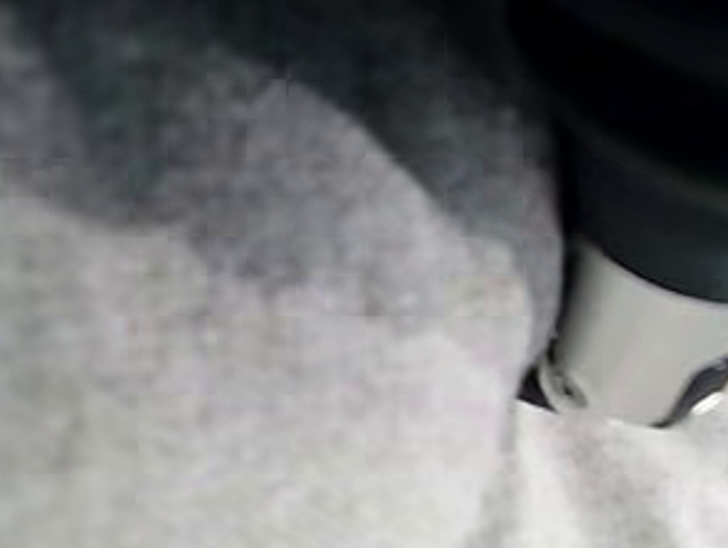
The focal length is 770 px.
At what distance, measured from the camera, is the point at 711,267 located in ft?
0.259

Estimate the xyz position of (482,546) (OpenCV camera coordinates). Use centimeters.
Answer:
(1.3, 2.9, 8.2)

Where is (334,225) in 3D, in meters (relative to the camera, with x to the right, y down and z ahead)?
(-0.003, -0.004, 0.073)

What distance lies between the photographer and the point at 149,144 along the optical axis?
6.8 centimetres

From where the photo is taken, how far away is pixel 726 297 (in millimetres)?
83

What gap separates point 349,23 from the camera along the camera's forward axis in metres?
0.078

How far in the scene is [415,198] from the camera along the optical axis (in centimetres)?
7.7

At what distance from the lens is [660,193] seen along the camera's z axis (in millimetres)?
73

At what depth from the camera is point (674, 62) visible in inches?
2.50

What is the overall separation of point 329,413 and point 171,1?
4.0cm

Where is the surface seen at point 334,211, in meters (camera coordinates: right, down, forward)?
(-0.003, -0.006, 0.073)

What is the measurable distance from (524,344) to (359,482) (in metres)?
0.027

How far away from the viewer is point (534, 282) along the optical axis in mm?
84

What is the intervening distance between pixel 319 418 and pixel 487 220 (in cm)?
2.7

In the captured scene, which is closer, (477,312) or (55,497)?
(55,497)

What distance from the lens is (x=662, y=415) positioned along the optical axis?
101 mm

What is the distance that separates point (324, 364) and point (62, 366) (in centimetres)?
2.3

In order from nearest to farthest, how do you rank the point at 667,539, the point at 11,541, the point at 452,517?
the point at 11,541, the point at 452,517, the point at 667,539

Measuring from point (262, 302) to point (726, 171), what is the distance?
0.134 ft

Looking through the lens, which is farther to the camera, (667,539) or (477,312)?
(667,539)

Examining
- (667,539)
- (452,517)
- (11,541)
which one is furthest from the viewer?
(667,539)

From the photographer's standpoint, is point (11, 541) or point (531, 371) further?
point (531, 371)
